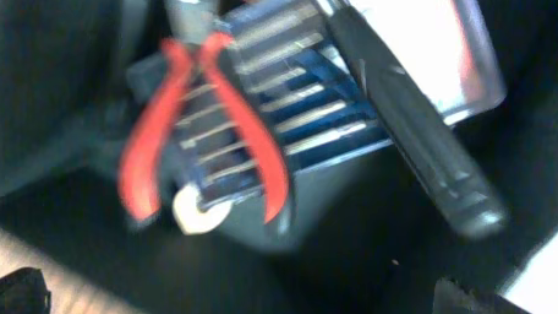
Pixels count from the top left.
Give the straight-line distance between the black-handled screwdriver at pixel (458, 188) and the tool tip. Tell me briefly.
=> Measured from the fingertips, the black-handled screwdriver at pixel (458, 188) is 62 mm away.
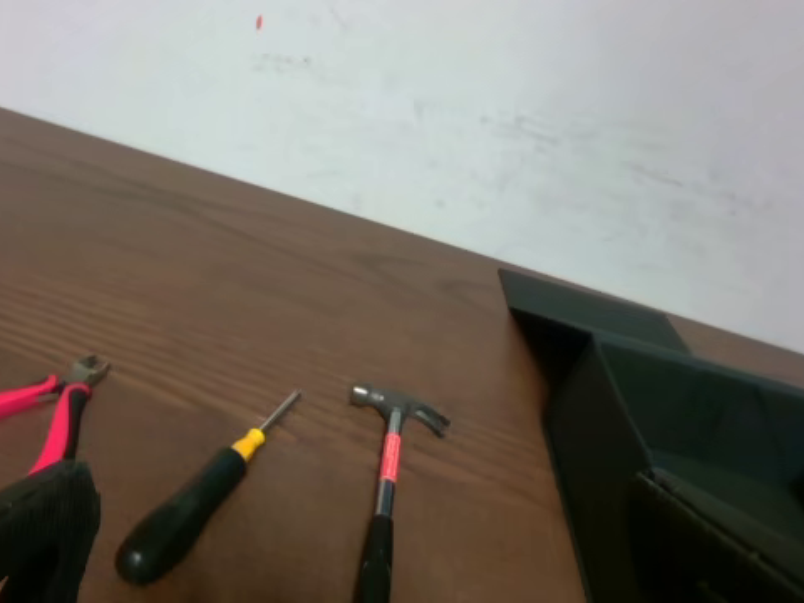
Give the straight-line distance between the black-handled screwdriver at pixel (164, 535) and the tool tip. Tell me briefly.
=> Measured from the fingertips, the black-handled screwdriver at pixel (164, 535) is 182 mm away.
